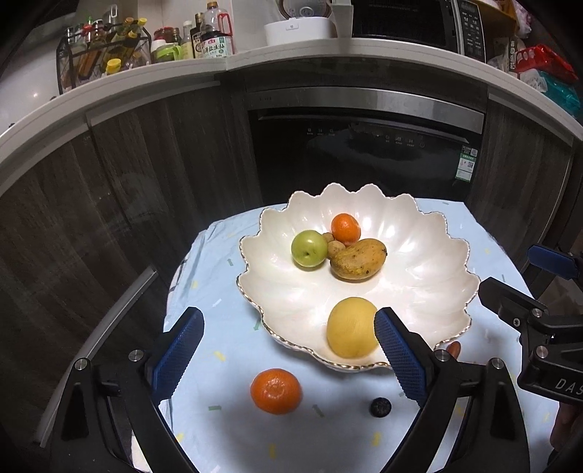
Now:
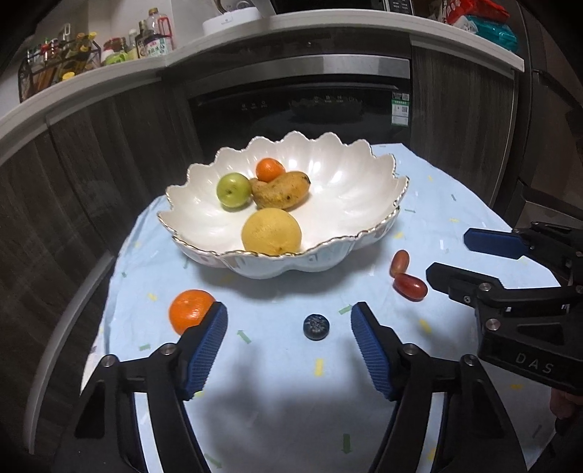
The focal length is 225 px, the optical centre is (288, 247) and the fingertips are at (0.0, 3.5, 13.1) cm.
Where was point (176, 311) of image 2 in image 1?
[260, 390]
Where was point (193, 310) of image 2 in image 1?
[278, 392]
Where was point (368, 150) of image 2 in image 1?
[444, 227]
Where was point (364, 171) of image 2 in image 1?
[436, 248]
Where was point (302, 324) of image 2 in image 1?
[369, 405]
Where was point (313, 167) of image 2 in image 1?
[387, 229]
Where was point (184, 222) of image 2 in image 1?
[258, 282]
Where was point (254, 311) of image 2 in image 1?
[327, 387]
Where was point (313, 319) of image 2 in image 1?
[380, 403]
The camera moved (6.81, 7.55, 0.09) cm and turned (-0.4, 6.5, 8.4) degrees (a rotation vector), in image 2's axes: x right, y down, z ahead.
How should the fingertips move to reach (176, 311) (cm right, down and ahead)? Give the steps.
Same point in image 1: (260, 390)
Lens distortion: too large to triangulate
Estimated depth: about 15.9 cm
Right of the camera: about -9.0 cm
Down from the camera: about 5.1 cm
Offset = (right, down, depth) - fingertips = (-9.0, 5.1, 15.9) - (0.0, 3.5, 13.1) = (-9.0, 1.6, 2.8) cm
Between the fingers? no
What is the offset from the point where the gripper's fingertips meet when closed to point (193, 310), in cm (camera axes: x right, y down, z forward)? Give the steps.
Same point in image 1: (278, 392)
Lens distortion: too large to triangulate
Estimated depth: about 16.0 cm
Right of the camera: about -7.4 cm
Down from the camera: about 4.9 cm
Offset = (right, down, depth) - fingertips = (-7.4, 4.9, 16.0) - (0.0, 3.5, 13.1) = (-7.4, 1.4, 2.9) cm
Between the fingers? no
